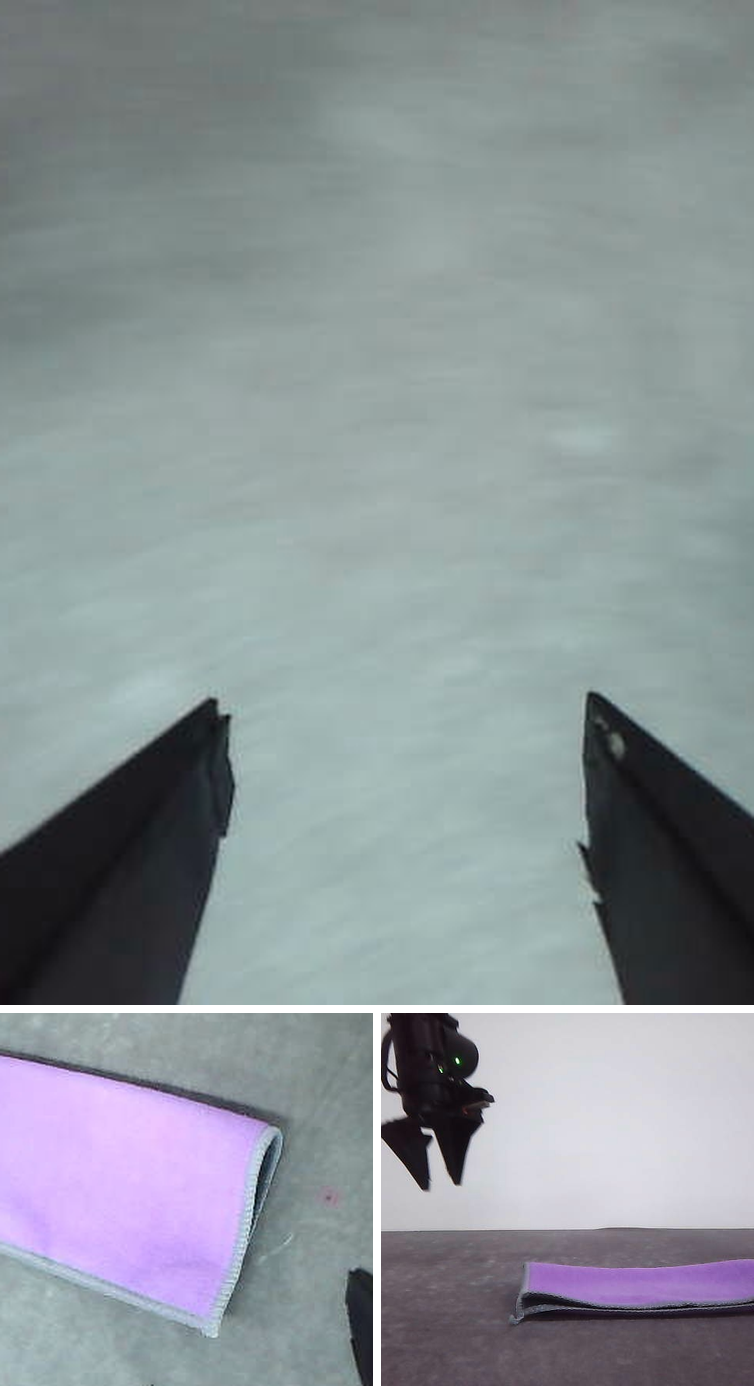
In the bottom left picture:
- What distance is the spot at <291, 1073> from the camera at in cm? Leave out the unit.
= 33.9
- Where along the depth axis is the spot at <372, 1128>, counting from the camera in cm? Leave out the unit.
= 32.4
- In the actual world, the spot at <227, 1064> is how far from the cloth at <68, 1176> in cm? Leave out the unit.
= 10.8
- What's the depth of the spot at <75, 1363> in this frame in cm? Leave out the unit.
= 36.8
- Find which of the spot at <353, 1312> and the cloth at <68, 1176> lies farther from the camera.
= cloth at <68, 1176>
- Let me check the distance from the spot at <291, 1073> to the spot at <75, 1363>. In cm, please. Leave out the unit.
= 19.4
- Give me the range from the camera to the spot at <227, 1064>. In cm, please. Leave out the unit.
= 35.1
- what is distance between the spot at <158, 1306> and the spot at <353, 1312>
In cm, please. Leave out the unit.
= 21.5
